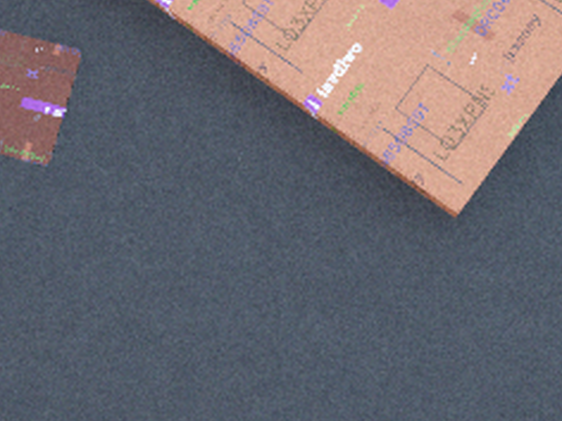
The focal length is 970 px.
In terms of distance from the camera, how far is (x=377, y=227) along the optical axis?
1.314ft

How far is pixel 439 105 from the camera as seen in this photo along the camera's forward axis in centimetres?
38.0

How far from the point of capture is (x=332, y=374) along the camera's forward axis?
39.8 centimetres

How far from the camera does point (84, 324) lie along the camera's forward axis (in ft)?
1.350

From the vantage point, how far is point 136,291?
41.0 cm

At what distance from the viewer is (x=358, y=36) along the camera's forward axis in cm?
38.7

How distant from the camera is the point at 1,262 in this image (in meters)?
0.418

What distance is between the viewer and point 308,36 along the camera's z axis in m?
0.389
